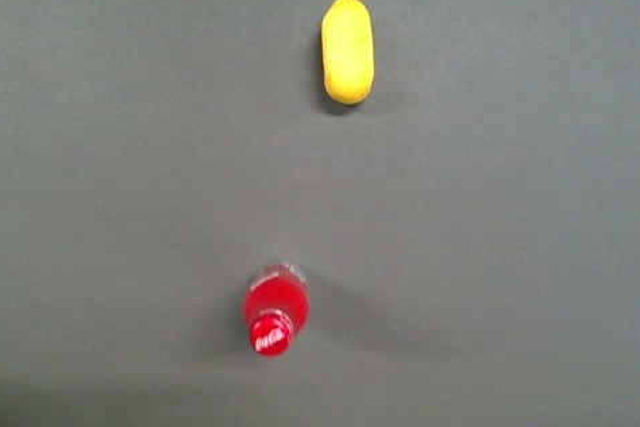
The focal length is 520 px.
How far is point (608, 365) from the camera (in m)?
0.550
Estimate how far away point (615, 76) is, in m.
0.495
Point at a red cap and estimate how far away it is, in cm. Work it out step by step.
Position in the image: (272, 333)
Opposite edges: (255, 350), (288, 318)
Span in the image = sqrt((288 - 255)^2 + (350 - 318)^2) = 46 px
Real span ≈ 3.0 cm
Depth = focal length * real span / span in the image = 520 * 3.0 / 46 = 33.9 cm
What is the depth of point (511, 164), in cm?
50.7
